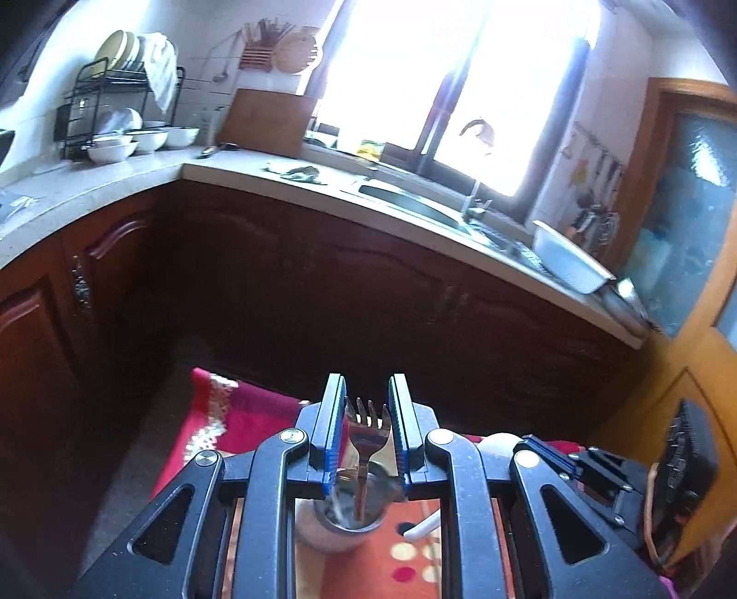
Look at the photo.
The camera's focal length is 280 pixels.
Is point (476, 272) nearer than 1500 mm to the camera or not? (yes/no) yes
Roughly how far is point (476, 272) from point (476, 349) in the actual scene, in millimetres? 258 mm
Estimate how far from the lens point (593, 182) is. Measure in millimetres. 947 mm
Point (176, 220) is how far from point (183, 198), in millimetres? 71 mm
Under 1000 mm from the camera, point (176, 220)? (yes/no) yes
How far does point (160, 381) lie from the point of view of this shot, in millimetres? 783 mm
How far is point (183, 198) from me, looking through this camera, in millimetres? 610 mm
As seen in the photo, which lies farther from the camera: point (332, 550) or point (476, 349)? point (476, 349)
